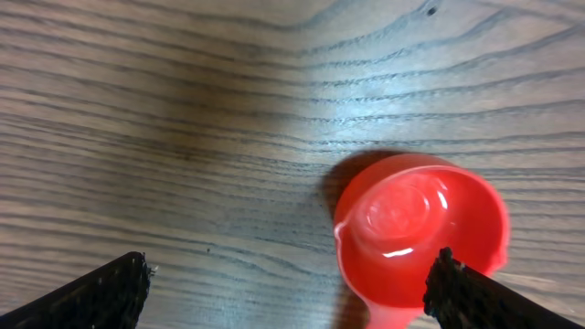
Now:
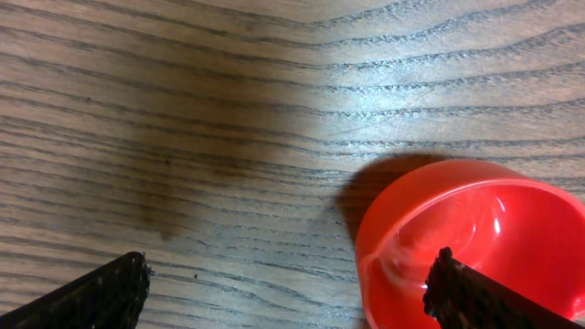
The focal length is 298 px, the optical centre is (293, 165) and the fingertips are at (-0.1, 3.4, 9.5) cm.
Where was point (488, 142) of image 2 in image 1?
[437, 141]
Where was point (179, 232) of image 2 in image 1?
[195, 214]
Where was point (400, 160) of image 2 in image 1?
[369, 155]
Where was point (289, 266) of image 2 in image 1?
[283, 241]
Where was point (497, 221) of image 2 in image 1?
[443, 202]
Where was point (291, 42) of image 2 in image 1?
[283, 65]
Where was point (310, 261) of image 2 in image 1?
[299, 237]
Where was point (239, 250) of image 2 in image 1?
[243, 229]
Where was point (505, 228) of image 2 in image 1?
[449, 208]
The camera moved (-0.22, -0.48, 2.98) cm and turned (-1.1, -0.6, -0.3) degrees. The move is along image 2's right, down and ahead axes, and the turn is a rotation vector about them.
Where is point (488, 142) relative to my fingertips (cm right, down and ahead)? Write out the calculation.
Match in image 1: (437, 141)
Lens distortion: small
Without the rotation = (437, 141) rotated by (1.1, 0.6, 0.3) degrees = (441, 136)
Disparity in x = 441 - 488 = -47 px
Pixels from centre = 441 - 293 = 148 px
Depth = (focal length · move right - pixels from centre · move ahead) / disparity = (298 · (-0.22) - 148 · 2.98) / (-47) = (-65.56 - 441.04) / (-47) = -506.6 / (-47) = 10.8 cm
Right of the camera = (x - centre x) · depth / focal length = (488 - 293) · 10.8 / 298 = 7.1 cm
Down from the camera = (y - centre y) · depth / focal length = (142 - 165) · 10.8 / 298 = -0.8 cm
From the fingertips = (right, down, depth) - fingertips = (7.1, -0.8, 10.8) - (-0.1, 3.4, 9.5) = (7.2, -4.2, 1.3) cm
Would the fingertips close on that exact spot? no
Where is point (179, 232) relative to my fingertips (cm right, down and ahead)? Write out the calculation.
Match in image 1: (195, 214)
Lens distortion: small
Without the rotation = (195, 214) rotated by (1.1, 0.6, 0.3) degrees = (198, 207)
Disparity in y = 207 - 232 = -25 px
Pixels from centre = 207 - 165 = 42 px
Depth = (focal length · move down - pixels from centre · move ahead) / disparity = (298 · (-0.48) - 42 · 2.98) / (-25) = (-143.04 - 125.16) / (-25) = -268.2 / (-25) = 10.7 cm
Right of the camera = (x - centre x) · depth / focal length = (179 - 293) · 10.7 / 298 = -4.1 cm
Down from the camera = (y - centre y) · depth / focal length = (232 - 165) · 10.7 / 298 = 2.4 cm
From the fingertips = (right, down, depth) - fingertips = (-4.1, 2.4, 10.7) - (-0.1, 3.4, 9.5) = (-4.0, -1.0, 1.2) cm
Would the fingertips close on that exact spot? maybe
